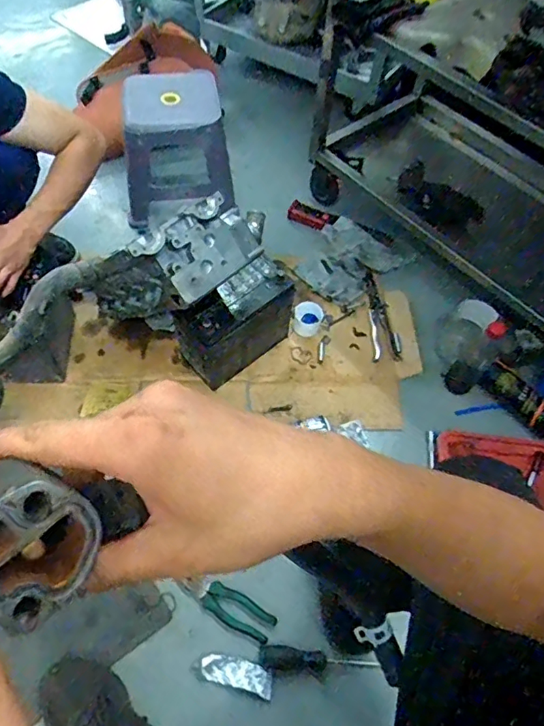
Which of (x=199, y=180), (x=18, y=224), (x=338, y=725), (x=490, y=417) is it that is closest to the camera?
(x=338, y=725)

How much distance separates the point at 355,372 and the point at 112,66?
1161 millimetres

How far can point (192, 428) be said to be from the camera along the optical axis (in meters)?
0.217

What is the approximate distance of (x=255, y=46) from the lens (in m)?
1.568

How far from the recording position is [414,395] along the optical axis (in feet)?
3.807

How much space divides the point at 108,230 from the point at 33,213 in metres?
0.475

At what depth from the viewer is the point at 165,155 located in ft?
4.121

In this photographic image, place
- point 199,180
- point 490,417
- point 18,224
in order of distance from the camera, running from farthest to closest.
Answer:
1. point 199,180
2. point 490,417
3. point 18,224

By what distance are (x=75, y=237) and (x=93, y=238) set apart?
0.193 feet

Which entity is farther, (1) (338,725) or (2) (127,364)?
(2) (127,364)

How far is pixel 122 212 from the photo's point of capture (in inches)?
54.13

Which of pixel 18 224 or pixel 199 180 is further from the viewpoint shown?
pixel 199 180

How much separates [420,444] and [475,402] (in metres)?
0.158

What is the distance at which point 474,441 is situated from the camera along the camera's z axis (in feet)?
3.570

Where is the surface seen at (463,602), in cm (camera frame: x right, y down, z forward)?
(13.4, 16.8, 35.5)

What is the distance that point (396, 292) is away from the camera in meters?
1.243

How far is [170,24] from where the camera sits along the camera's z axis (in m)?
1.451

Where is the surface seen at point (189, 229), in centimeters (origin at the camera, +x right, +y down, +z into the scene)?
(-13.6, -21.9, 83.5)

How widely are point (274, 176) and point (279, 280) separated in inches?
26.24

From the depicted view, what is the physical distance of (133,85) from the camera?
3.966 feet

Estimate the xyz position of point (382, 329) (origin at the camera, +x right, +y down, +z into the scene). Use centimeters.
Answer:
(26.0, -8.0, 119.7)

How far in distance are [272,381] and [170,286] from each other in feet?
1.284
